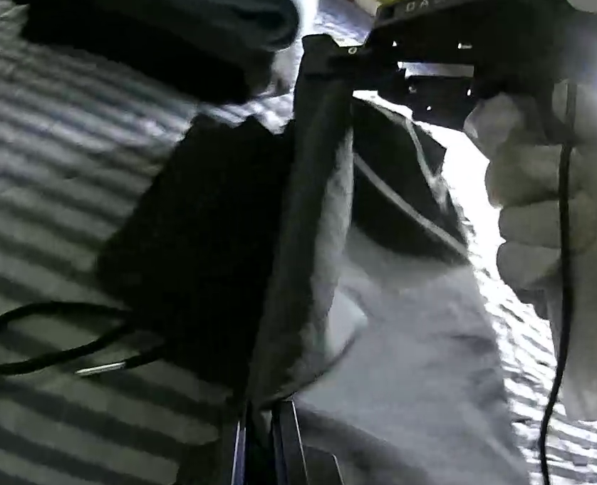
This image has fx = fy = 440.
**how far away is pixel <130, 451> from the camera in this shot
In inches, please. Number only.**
5.7

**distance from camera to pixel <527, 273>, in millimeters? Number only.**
164

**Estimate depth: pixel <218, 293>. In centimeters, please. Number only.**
21.0

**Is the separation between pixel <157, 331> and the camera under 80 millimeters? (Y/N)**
N

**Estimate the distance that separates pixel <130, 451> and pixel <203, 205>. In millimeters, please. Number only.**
137

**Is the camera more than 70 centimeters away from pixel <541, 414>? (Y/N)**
N

